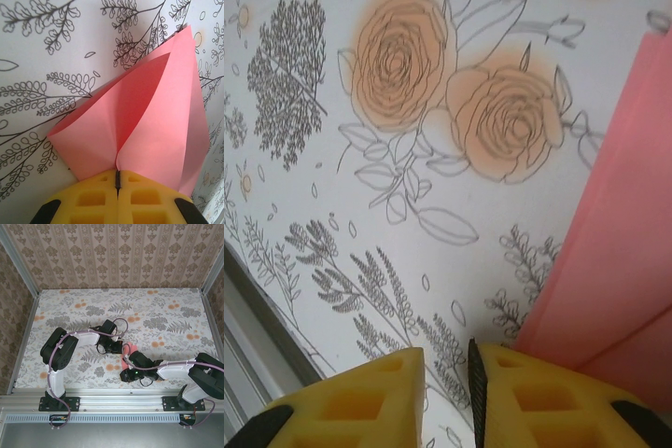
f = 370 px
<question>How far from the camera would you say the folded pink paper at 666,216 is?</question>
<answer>0.07 meters</answer>
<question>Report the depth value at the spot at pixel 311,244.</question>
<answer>0.14 meters</answer>
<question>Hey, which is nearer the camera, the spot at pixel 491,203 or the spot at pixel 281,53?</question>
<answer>the spot at pixel 491,203</answer>
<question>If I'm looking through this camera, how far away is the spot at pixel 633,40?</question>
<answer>0.07 meters</answer>
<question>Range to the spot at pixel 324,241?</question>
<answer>0.13 meters</answer>
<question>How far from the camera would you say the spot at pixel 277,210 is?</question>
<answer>0.15 meters</answer>
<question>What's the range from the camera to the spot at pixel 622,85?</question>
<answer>0.07 meters</answer>
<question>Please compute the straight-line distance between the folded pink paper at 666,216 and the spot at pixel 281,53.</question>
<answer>0.14 meters</answer>
